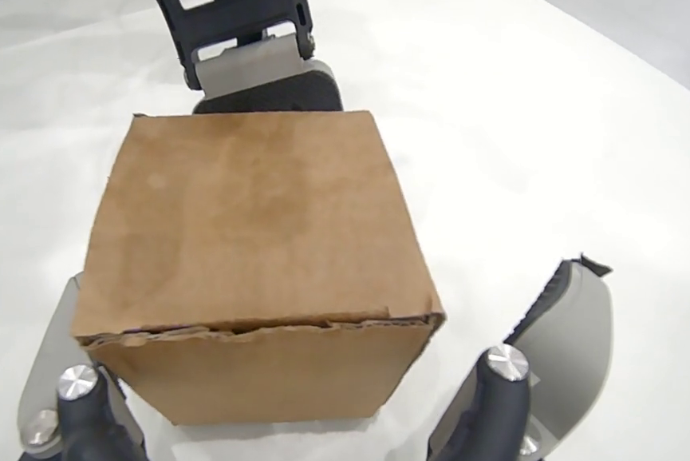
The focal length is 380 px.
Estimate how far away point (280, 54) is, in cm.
13.1
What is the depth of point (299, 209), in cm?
9.8
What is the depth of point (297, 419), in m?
0.146
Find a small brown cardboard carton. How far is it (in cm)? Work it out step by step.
Pixel: (256, 280)
Edges: (84, 273), (424, 263)
Apparent size = √((424 − 84)² + (273 − 263)²) = 340 px
Actual size ≈ 7.9 cm
Depth = focal length × actual size ÷ apparent size = 380 × 7.9 ÷ 340 = 8.8 cm
